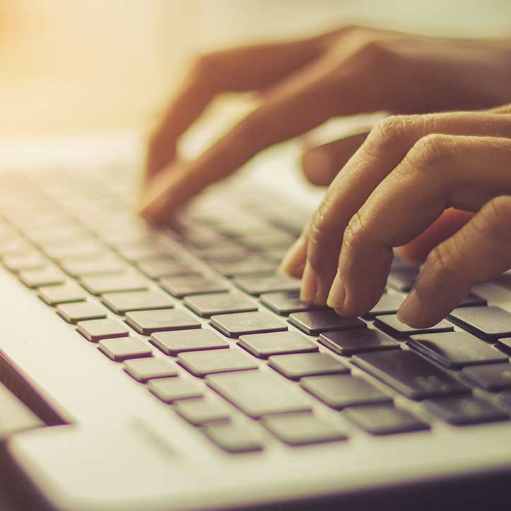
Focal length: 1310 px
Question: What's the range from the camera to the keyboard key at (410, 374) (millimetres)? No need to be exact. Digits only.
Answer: 319

